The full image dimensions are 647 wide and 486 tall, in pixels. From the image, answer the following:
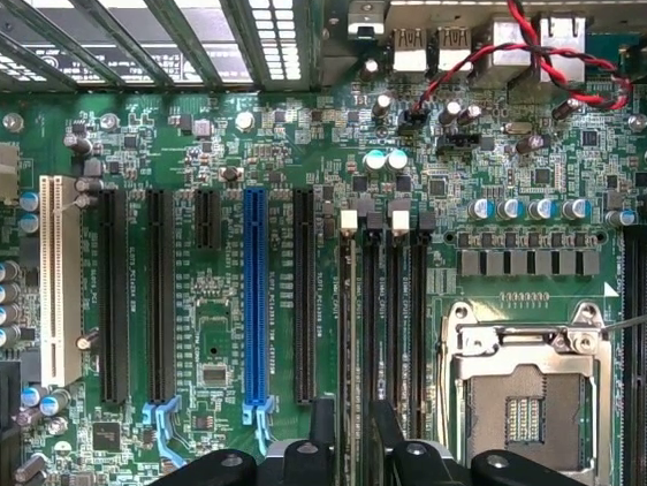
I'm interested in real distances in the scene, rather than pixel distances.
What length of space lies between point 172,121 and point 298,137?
0.182ft

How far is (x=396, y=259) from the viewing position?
0.20m

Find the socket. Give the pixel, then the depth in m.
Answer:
[527,394], 0.196 m

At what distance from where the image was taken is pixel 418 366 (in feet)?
0.64

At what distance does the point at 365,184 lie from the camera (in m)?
0.20

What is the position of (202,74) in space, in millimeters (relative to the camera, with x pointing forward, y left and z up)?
(177, 48, 66)

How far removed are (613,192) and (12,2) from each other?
229mm

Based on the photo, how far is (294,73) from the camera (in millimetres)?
175

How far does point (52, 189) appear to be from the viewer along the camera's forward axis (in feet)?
0.59

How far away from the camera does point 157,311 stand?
194mm

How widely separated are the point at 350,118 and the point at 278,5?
0.08m

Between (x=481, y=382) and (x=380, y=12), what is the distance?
0.15 metres

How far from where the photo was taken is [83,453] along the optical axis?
0.20 meters

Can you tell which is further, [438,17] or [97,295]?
[97,295]

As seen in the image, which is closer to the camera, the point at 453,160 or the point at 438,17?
the point at 438,17

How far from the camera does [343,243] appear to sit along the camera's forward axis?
190mm

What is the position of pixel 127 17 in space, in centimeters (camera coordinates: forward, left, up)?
(19.1, 8.4, 9.6)
